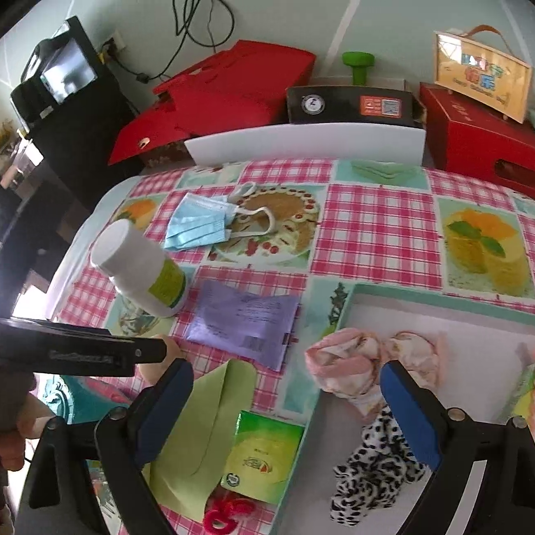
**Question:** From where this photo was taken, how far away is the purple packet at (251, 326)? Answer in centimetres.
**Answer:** 20.5

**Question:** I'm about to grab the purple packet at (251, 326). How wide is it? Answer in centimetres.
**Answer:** 5.5

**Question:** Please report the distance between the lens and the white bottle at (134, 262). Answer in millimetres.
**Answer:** 179

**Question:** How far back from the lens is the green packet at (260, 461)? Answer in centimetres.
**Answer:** 14.1

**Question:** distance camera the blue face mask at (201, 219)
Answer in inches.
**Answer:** 10.6

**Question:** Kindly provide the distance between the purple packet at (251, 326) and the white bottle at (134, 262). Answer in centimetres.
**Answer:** 11.1

